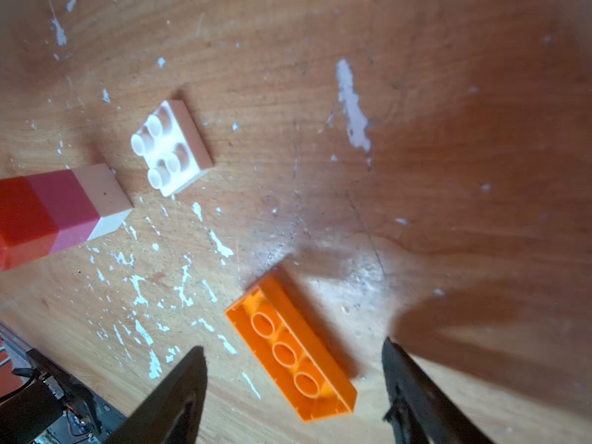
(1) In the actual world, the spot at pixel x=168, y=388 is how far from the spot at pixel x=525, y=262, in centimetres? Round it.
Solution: 11
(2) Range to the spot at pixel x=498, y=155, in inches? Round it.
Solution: 3
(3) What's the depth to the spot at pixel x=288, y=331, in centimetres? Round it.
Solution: 12
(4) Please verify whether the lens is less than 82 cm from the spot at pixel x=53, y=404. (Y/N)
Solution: Y
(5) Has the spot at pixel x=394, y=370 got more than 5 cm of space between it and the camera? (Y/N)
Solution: Y
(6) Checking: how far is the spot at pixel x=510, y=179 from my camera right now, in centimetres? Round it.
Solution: 7
